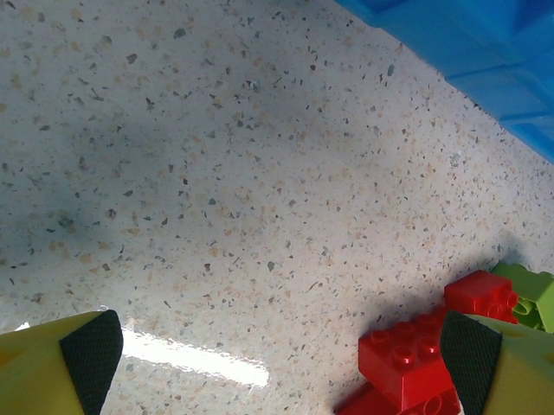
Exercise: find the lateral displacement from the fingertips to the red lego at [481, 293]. 110 millimeters right
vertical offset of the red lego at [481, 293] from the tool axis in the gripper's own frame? 53 millimeters down
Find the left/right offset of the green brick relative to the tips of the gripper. 147 millimeters right
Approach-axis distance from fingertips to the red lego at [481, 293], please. About 76 millimeters
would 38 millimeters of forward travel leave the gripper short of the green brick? Yes
